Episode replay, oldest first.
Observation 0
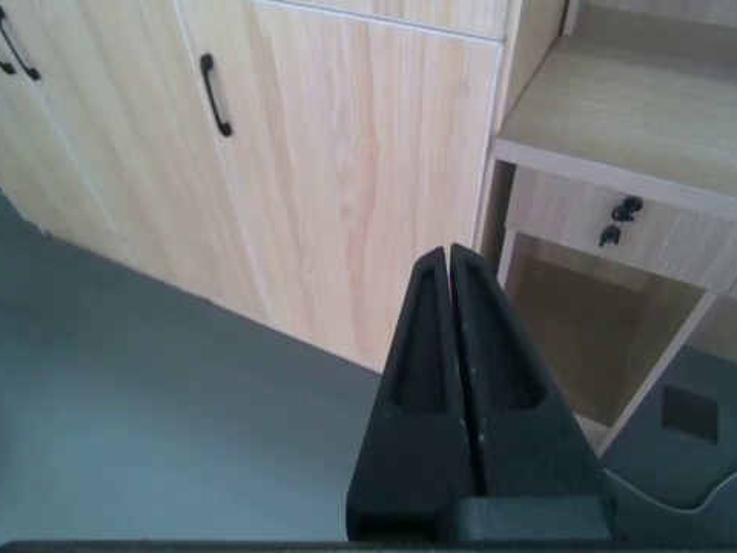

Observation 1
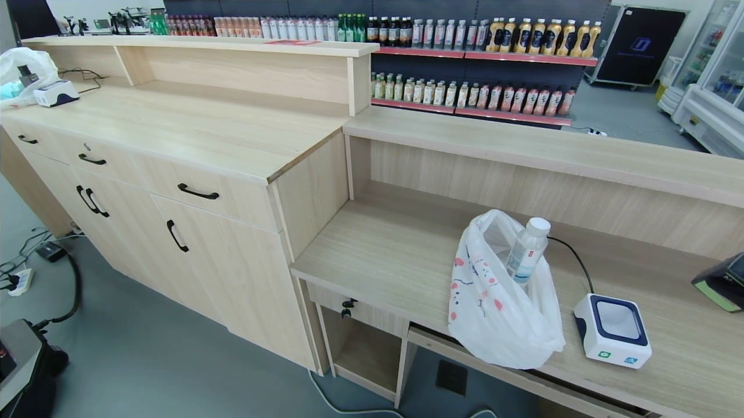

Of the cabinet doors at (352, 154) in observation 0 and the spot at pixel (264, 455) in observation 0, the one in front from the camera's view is the cabinet doors at (352, 154) in observation 0.
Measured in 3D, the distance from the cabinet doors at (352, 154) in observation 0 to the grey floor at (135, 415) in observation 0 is 0.807 m.
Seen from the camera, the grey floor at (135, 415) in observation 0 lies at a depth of 1.141 m.
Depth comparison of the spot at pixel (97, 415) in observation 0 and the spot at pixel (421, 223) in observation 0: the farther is the spot at pixel (97, 415) in observation 0.
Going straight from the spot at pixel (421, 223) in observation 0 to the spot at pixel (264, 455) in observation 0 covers 0.631 m.
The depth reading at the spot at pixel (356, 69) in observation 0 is 0.638 m.
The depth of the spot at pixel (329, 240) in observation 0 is 0.886 m.
